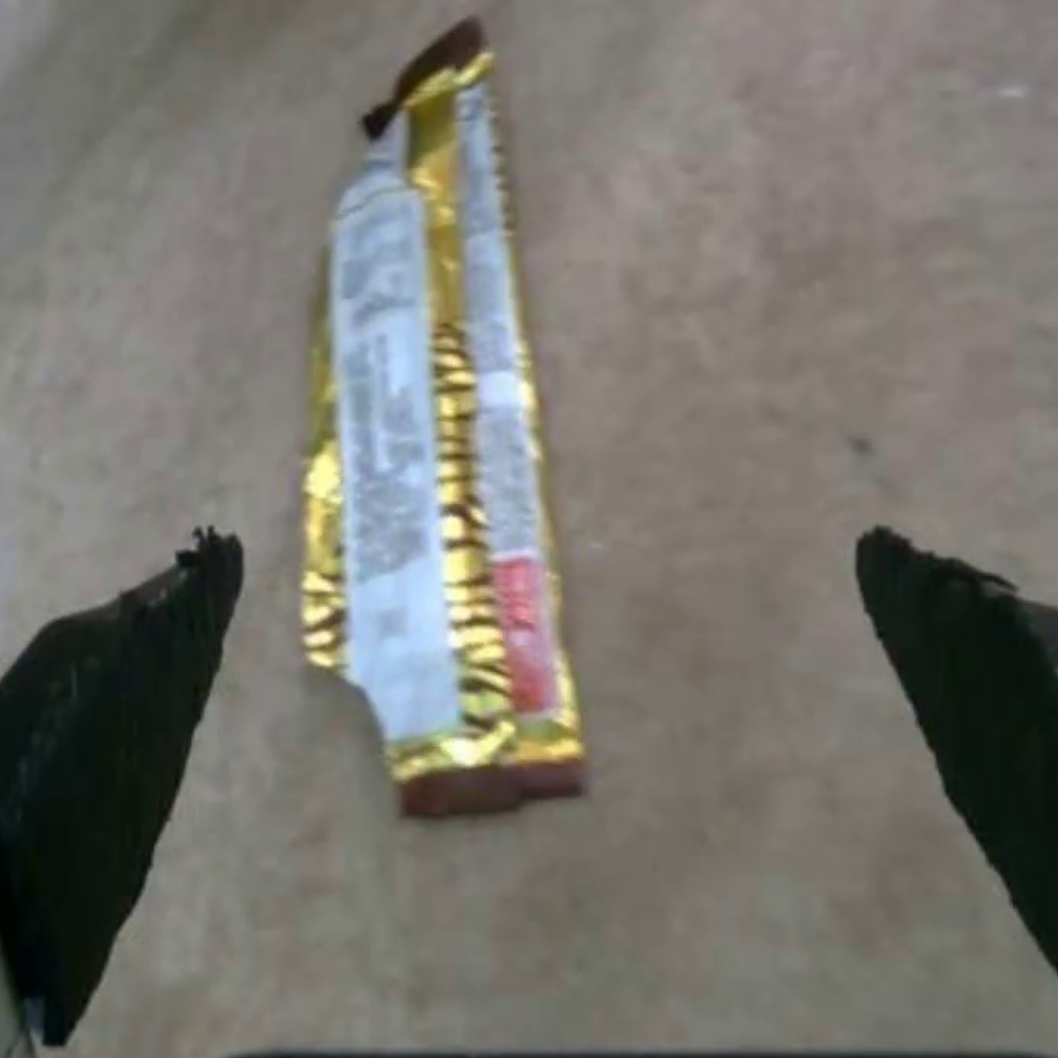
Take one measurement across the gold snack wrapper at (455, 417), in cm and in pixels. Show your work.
Actual span ~ 7.3 cm
Edge pixels: (312, 437), (539, 407)
Span in the image = sqrt((539 - 312)**2 + (437 - 407)**2) = 229 px
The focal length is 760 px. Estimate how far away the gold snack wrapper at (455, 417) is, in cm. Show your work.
Distance = focal length * actual span / span in the image = 760 * 7.3 / 229 = 24.2 cm
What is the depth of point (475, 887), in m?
0.204
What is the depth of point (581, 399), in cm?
23.9
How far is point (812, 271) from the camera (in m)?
0.231
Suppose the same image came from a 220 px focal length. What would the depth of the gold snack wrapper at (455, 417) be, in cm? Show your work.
Distance = focal length * actual span / span in the image = 220 * 7.3 / 229 = 7.0 cm
